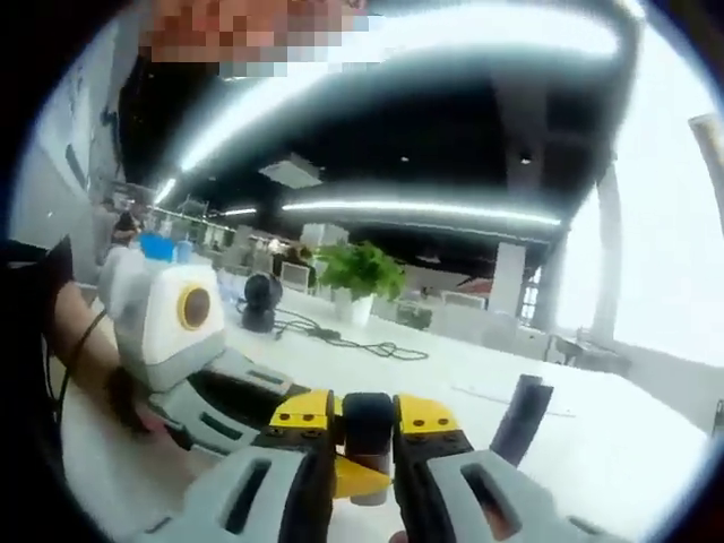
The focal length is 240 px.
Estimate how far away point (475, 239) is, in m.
4.748
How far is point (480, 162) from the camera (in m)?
2.495
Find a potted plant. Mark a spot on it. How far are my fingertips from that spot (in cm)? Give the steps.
Where the fingertips would meet: pixel (393, 375), depth ≈ 12.8 cm
Potted plant: pixel (360, 274), depth ≈ 84.7 cm
Ahead = object depth - fingertip depth = 84.7 - 12.8 = 71.9 cm
Right of the fingertips ≈ -5.7 cm
Down from the fingertips ≈ -6.8 cm
Total distance = √(ahead² + right² + down²) = √(71.9² + (-5.7)² + (-6.8)²) = 72.4 cm
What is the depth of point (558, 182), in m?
2.229
